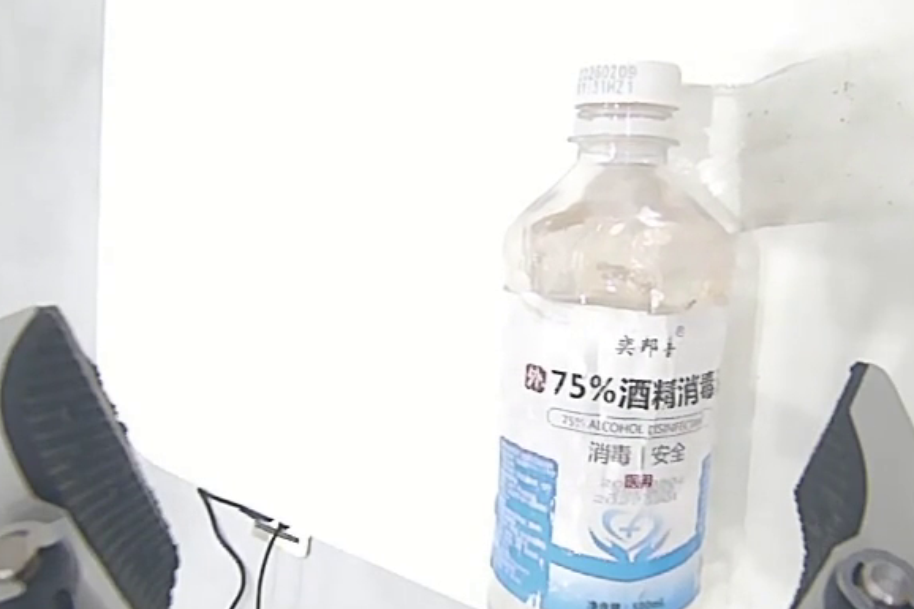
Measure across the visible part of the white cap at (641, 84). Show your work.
Actual size ~ 2.7 cm
Edges: (578, 81), (680, 86)
Apparent size = sqrt((680 - 578)**2 + (86 - 81)**2) = 102 px
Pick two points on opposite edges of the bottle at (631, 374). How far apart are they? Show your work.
Actual size ~ 5.9 cm
Edges: (502, 368), (716, 379)
Apparent size = sqrt((716 - 502)**2 + (379 - 368)**2) = 214 px
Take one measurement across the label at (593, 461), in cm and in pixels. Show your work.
Actual size ~ 6.0 cm
Edges: (500, 457), (710, 468)
Apparent size = sqrt((710 - 500)**2 + (468 - 457)**2) = 210 px
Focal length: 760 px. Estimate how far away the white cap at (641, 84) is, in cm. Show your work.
Depth = focal length * actual size / apparent size = 760 * 2.7 / 102 = 20.1 cm
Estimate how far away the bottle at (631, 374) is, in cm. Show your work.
Depth = focal length * actual size / apparent size = 760 * 5.9 / 214 = 21.0 cm
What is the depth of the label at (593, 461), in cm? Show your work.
Depth = focal length * actual size / apparent size = 760 * 6.0 / 210 = 21.7 cm
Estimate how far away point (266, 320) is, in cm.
32.1
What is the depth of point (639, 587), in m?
0.212
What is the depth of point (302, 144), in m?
0.297
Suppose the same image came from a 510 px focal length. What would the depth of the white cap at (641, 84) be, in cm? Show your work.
Depth = focal length * actual size / apparent size = 510 * 2.7 / 102 = 13.5 cm
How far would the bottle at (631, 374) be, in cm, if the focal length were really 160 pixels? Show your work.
Depth = focal length * actual size / apparent size = 160 * 5.9 / 214 = 4.4 cm
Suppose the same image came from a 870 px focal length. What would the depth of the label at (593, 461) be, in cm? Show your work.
Depth = focal length * actual size / apparent size = 870 * 6.0 / 210 = 24.9 cm
